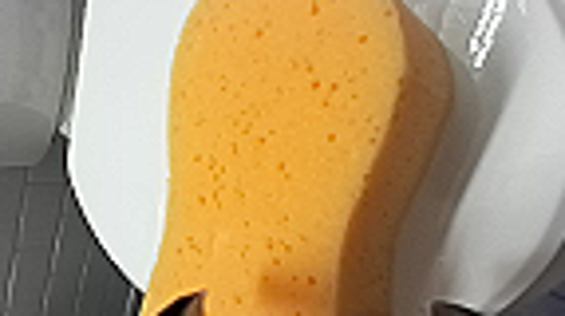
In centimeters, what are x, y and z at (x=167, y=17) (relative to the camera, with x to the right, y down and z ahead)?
(-11.3, -13.9, 33.2)

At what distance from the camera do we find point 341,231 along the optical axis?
11.7cm

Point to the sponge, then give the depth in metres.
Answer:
[290,148], 0.128 metres

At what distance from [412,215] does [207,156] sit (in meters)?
0.099

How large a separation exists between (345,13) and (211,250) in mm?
109

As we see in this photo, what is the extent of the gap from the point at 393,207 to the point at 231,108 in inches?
3.07

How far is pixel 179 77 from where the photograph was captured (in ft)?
0.543

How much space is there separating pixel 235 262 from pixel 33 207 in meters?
0.747

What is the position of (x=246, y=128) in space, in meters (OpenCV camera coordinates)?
(-0.015, -0.012, 0.140)

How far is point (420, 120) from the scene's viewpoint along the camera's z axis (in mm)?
130

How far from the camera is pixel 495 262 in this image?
0.486 feet

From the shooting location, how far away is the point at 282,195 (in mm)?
129

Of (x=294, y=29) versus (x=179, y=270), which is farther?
(x=179, y=270)

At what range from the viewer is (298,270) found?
12.5cm

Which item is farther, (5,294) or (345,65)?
(5,294)

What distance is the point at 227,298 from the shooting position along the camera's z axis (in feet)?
0.472

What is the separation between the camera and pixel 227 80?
14.7 cm

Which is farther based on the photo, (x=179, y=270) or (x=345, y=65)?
(x=179, y=270)
